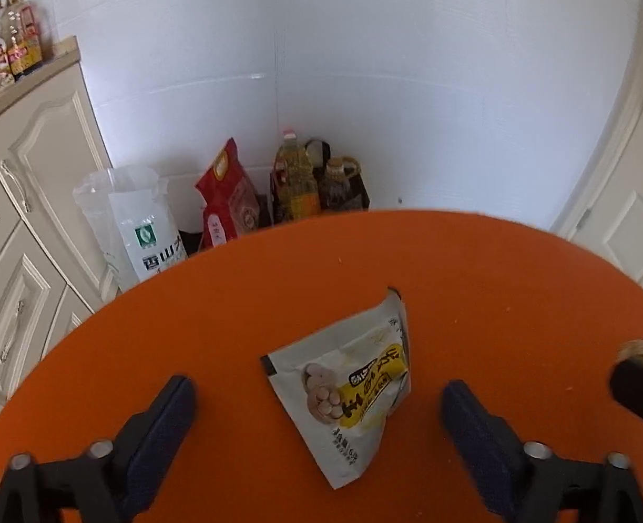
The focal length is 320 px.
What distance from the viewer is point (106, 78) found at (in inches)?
26.53

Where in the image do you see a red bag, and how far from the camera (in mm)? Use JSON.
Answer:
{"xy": [228, 203], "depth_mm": 911}

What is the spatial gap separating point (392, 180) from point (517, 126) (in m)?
0.493

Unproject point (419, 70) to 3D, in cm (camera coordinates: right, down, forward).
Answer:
(27.3, -53.1, 77.0)

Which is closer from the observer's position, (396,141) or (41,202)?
(41,202)

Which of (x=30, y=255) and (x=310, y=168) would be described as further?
(x=310, y=168)

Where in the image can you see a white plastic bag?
[139,234]

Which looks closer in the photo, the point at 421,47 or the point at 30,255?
the point at 30,255

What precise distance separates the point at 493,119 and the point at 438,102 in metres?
0.212

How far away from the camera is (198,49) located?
67.7cm

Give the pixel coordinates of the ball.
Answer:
[637, 350]

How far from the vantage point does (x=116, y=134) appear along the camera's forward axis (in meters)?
0.822

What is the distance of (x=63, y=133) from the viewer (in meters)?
0.613

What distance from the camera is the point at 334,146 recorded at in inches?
37.60

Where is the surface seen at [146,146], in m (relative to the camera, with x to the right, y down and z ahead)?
(-0.541, -0.366, 0.874)

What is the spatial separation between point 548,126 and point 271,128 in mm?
954

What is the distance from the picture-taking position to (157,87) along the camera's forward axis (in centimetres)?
73.6

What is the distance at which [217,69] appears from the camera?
729 millimetres

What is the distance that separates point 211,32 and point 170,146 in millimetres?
381

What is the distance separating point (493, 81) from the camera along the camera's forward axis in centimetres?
77.9
